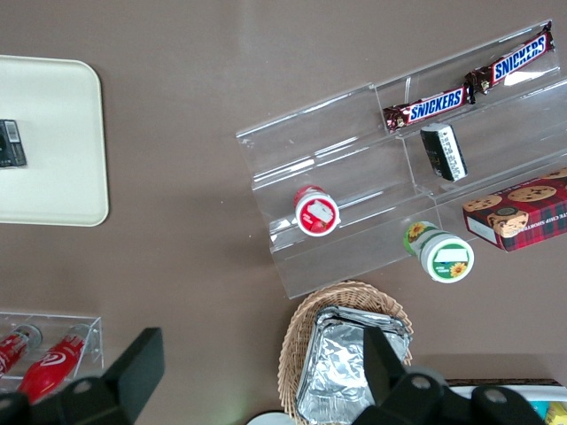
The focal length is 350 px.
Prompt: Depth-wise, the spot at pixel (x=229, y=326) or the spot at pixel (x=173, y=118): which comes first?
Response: The spot at pixel (x=173, y=118), it seems.

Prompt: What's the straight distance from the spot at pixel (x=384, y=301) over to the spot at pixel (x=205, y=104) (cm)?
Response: ~44.4 centimetres

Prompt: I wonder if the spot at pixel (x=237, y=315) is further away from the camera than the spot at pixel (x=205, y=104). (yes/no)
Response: Yes.

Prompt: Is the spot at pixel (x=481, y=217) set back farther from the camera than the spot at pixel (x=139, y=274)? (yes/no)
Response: No.

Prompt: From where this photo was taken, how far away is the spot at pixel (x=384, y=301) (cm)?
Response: Somewhere near 61.1 centimetres.

